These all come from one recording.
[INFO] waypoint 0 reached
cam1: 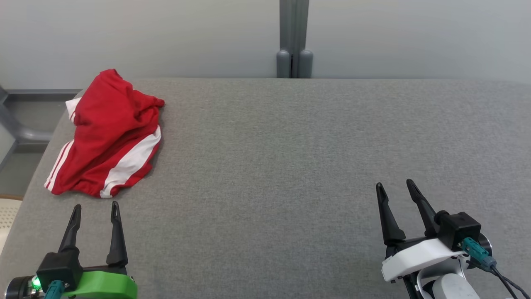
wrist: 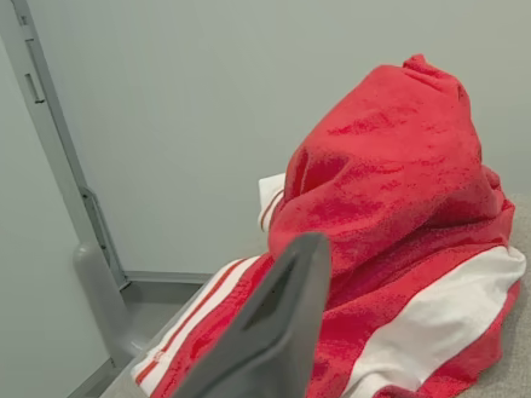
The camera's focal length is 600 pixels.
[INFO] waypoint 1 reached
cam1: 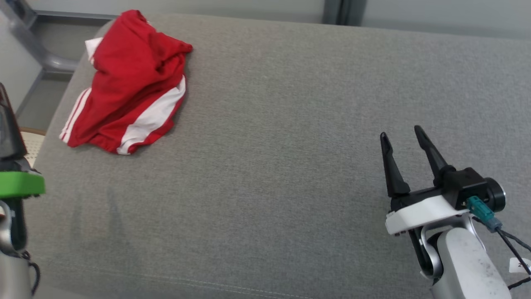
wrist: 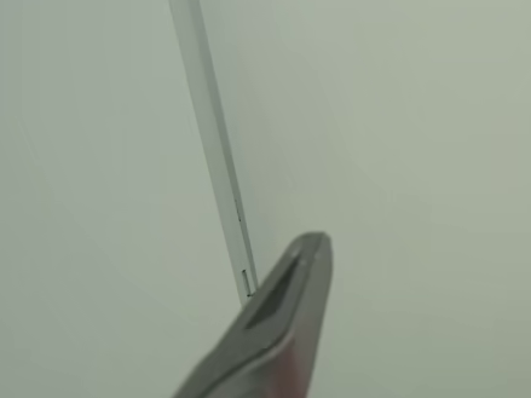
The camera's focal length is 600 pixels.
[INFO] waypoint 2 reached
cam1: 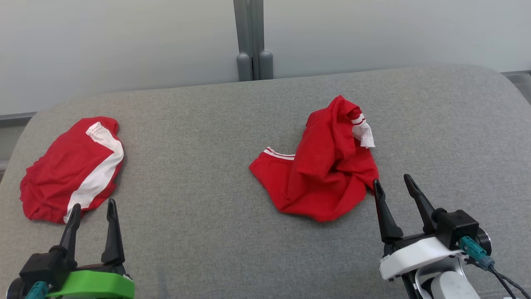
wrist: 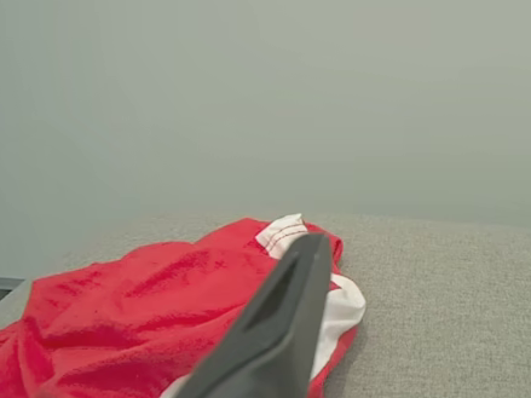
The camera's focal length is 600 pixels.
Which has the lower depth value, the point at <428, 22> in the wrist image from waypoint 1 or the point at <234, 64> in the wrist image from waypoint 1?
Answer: the point at <428, 22> in the wrist image from waypoint 1
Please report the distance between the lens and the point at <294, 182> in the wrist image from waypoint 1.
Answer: 88.3 centimeters
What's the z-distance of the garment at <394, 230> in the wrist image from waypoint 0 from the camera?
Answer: 28.6 centimeters
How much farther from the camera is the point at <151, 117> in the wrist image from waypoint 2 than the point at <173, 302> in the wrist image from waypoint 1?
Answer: 16.8 centimeters
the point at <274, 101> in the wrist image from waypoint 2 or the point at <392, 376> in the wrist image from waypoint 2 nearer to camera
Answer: the point at <392, 376> in the wrist image from waypoint 2
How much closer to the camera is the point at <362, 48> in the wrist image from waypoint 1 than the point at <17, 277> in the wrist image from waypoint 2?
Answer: 20.9 centimeters
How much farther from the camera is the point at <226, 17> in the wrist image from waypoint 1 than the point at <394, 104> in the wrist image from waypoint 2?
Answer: 15.5 centimeters
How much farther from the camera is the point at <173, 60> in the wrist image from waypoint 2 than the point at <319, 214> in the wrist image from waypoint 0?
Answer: 47.8 centimeters
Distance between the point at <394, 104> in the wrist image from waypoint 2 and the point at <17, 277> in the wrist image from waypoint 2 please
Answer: 61.5 centimeters
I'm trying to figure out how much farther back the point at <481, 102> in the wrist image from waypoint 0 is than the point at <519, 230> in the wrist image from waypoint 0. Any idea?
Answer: 32.0 centimeters
